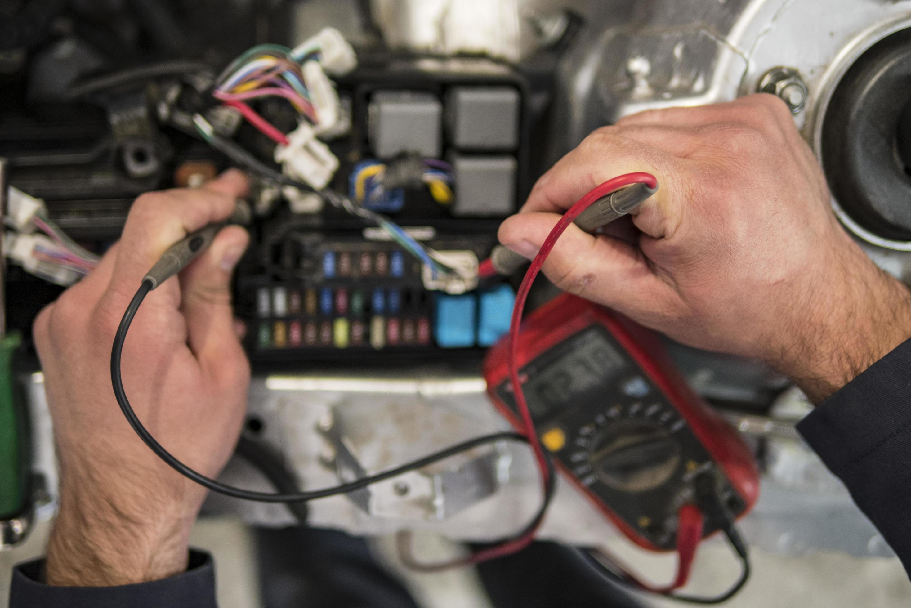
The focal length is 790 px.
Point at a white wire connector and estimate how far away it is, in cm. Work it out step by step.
Position in the image: (322, 97)
Edge pixels: (312, 61), (331, 132)
Size in pixels = √((331 - 312)² + (132 - 61)²) = 73 px
Physical size ≈ 3.2 cm
Distance = focal length · physical size / size in pixels = 790 · 3.2 / 73 = 34.6 cm
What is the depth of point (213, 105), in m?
0.350
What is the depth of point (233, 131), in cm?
36.1
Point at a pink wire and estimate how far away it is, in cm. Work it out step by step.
Position in the image: (263, 94)
Edge pixels: (212, 93), (311, 106)
Size in pixels = √((311 - 212)² + (106 - 93)²) = 100 px
Physical size ≈ 4.5 cm
Distance = focal length · physical size / size in pixels = 790 · 4.5 / 100 = 35.5 cm
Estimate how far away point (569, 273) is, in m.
0.297
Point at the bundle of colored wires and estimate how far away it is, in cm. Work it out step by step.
Position in the image: (324, 192)
Edge pixels: (193, 123), (452, 269)
Size in pixels = √((452 - 193)² + (269 - 123)²) = 297 px
Physical size ≈ 13.5 cm
Distance = focal length · physical size / size in pixels = 790 · 13.5 / 297 = 35.9 cm
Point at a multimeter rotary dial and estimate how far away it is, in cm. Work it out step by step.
Position in the image: (634, 455)
Edge pixels: (588, 455), (680, 455)
Size in pixels = 680 - 588 = 92 px
Physical size ≈ 4.3 cm
Distance = focal length · physical size / size in pixels = 790 · 4.3 / 92 = 36.9 cm
